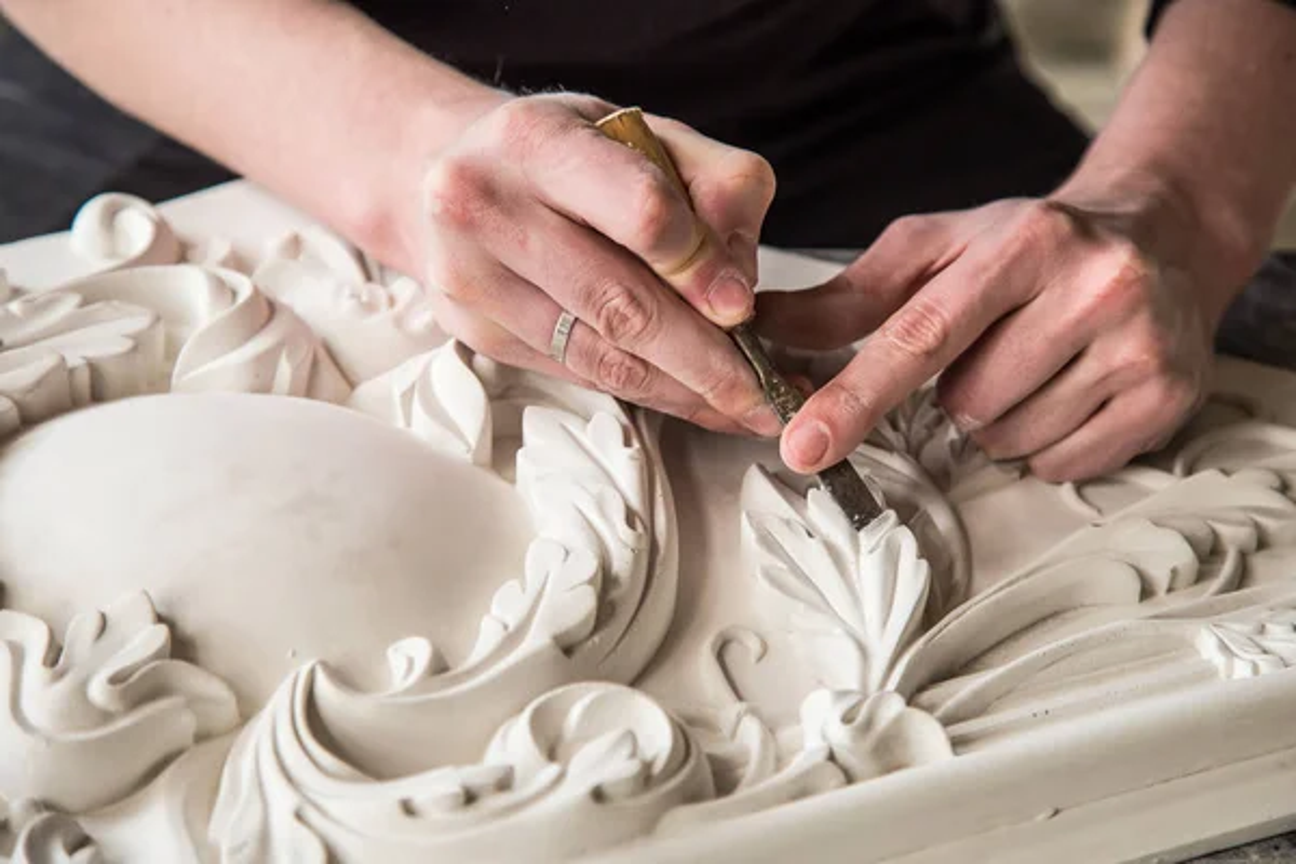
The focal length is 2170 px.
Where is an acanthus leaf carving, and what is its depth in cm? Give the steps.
Location: (839, 582)
Edge pixels: (750, 471), (897, 657)
Span in the image = √((897 - 750)² + (657 - 471)²) = 237 px
Physical span ≈ 6.5 cm
Depth = focal length · physical span / span in the image = 2170 · 6.5 / 237 = 59.5 cm
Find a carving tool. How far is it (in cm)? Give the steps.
Location: (744, 333)
Edge pixels: (618, 113), (865, 523)
Span in the image = √((865 - 618)² + (523 - 113)²) = 479 px
Physical span ≈ 13.4 cm
Depth = focal length · physical span / span in the image = 2170 · 13.4 / 479 = 60.7 cm
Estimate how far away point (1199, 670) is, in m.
0.597
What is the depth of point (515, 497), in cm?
62.3
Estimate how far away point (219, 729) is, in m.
0.561
